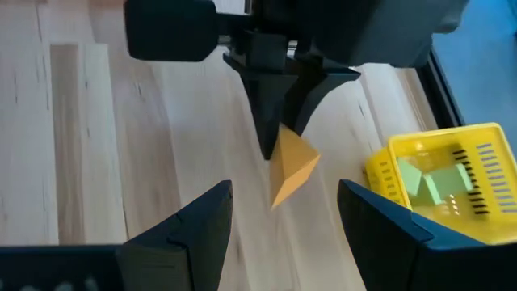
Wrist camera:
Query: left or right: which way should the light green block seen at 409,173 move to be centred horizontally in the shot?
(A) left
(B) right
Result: A
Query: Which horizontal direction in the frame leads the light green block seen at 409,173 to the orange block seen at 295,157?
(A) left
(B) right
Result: A
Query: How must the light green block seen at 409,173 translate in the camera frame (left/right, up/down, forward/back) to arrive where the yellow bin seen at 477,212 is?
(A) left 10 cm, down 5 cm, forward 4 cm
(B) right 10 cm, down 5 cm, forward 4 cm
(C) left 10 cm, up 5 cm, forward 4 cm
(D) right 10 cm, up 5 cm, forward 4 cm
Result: B
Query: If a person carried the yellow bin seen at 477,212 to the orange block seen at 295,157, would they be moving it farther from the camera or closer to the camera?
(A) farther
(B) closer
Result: B
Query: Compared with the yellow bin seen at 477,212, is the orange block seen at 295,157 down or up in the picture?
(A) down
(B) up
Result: B
